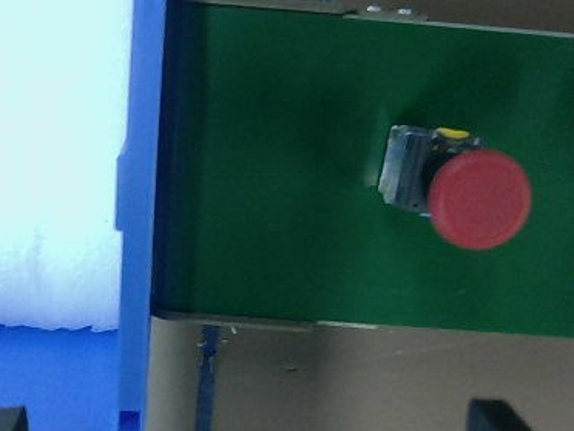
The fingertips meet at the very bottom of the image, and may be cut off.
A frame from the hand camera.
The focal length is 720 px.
[INFO] required lateral move for the red button seen at (479, 192): right
[INFO] tool tip to the red button seen at (479, 192) along axis: 12 centimetres
[INFO] EE-frame vertical error the red button seen at (479, 192): up: 3 centimetres
